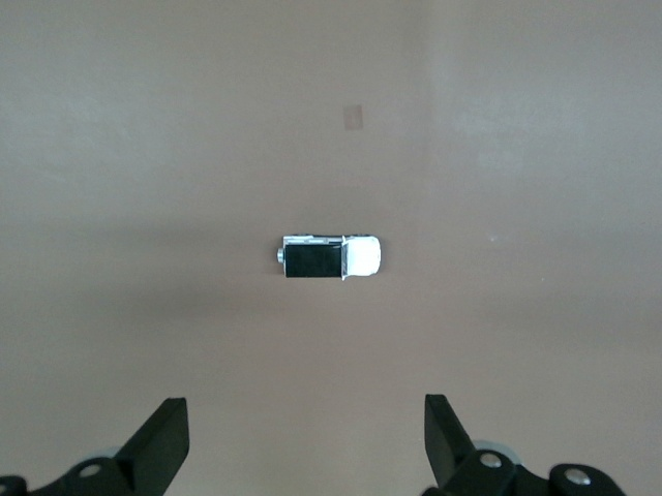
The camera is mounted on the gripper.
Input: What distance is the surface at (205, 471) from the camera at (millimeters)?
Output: 617 millimeters
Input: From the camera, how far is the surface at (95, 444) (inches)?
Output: 23.8 inches
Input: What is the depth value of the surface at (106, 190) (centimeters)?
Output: 52.2 centimeters
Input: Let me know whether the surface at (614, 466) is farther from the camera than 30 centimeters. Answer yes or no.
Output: Yes
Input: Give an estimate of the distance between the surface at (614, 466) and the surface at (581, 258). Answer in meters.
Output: 0.345 meters
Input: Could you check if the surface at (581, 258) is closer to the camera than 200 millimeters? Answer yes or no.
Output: No
